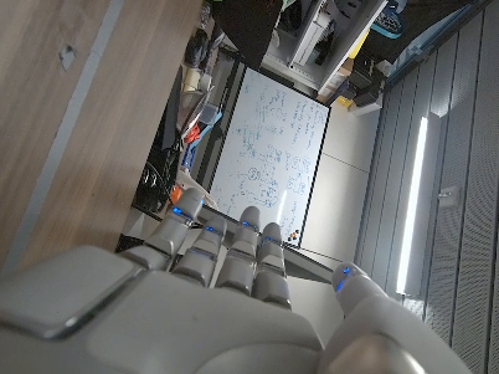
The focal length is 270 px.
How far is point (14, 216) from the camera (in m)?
0.189
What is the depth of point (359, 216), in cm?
262.6
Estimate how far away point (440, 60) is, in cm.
211.3
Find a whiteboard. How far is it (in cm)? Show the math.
Pixel: (263, 177)
Edges: (225, 143), (315, 169)
Size in pixels = sqrt((315 - 225)^2 + (169 - 143)^2) = 94 px
Actual size ≈ 72.9 cm
Depth = focal length * actual size / size in pixels = 270 * 72.9 / 94 = 209.4 cm
